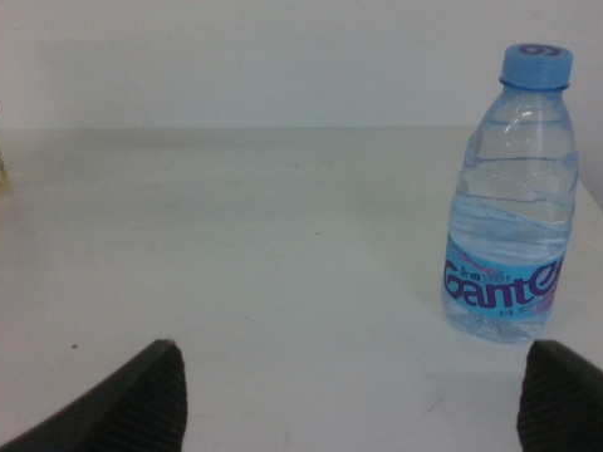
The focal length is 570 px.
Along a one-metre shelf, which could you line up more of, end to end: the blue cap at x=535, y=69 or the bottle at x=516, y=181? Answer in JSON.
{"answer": "the blue cap"}
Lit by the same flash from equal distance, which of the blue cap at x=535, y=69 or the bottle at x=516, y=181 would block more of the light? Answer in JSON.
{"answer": "the bottle"}
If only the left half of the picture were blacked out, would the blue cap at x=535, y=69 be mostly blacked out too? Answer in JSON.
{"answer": "no"}
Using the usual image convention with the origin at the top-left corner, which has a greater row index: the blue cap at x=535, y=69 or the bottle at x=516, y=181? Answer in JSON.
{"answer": "the bottle"}
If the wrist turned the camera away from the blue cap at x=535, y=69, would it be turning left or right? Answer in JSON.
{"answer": "left"}
